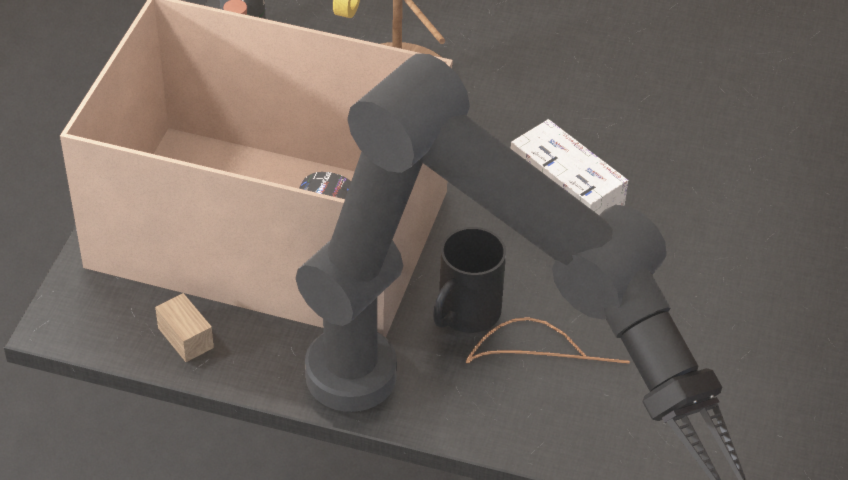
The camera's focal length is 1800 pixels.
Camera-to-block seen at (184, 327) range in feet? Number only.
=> 6.8
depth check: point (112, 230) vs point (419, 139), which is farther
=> point (112, 230)
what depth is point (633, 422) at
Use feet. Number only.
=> 6.7
